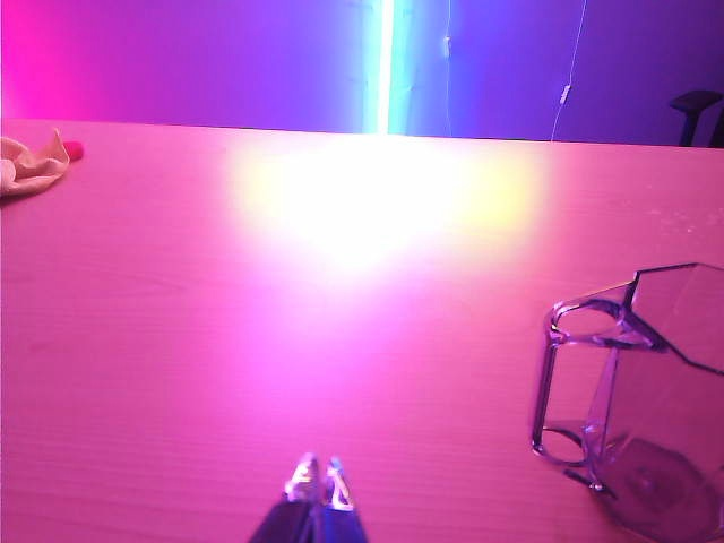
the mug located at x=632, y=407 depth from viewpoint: 20 cm
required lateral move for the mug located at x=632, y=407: right
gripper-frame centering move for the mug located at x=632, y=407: right by 11 cm / down by 6 cm
